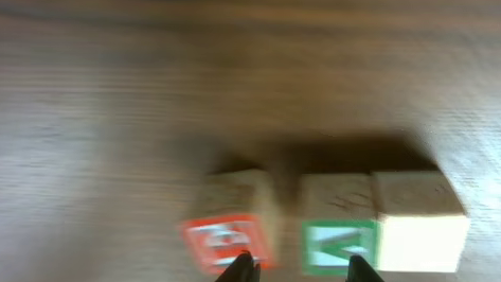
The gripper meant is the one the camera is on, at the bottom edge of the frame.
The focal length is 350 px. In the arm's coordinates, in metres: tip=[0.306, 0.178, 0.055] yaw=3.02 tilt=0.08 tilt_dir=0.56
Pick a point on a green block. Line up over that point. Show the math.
Green block: pixel (338, 239)
Going straight down, the gripper lands at: (308, 158)
Gap right in the picture ≈ 0.013 m
Gap up in the picture ≈ -0.019 m
Picture right, in the arm's axes = (cos(yaw), sin(yaw)) = (cos(3.02), sin(3.02)) = (-0.993, 0.121)
Picture up, in the arm's axes = (-sin(yaw), cos(yaw)) = (-0.121, -0.993)
Move = gap right * picture right + gap up * picture up = 0.013 * (-0.993, 0.121) + (-0.019) * (-0.121, -0.993) = (-0.011, 0.020) m
New position = tip + move = (0.306, 0.178) + (-0.011, 0.020) = (0.295, 0.198) m
Distance to move = sqrt((-0.011)^2 + 0.020^2) = 0.023 m
Lined up before the move (within 0.02 m)? 0.023 >= 0.02, so no
